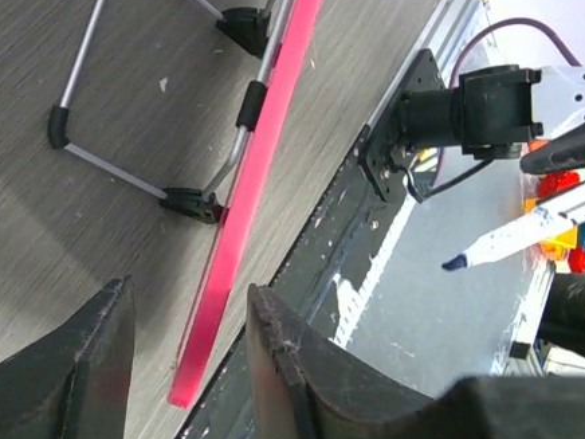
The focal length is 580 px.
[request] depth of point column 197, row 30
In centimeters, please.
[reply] approx. 43.3 cm
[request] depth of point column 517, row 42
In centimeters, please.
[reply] approx. 90.2 cm
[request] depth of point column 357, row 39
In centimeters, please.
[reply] approx. 61.0 cm
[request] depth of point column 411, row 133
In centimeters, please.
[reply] approx. 65.4 cm
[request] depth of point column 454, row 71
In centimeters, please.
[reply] approx. 77.2 cm
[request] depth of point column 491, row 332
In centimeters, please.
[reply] approx. 89.8 cm
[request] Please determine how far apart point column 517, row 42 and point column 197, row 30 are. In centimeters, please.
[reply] approx. 62.2 cm
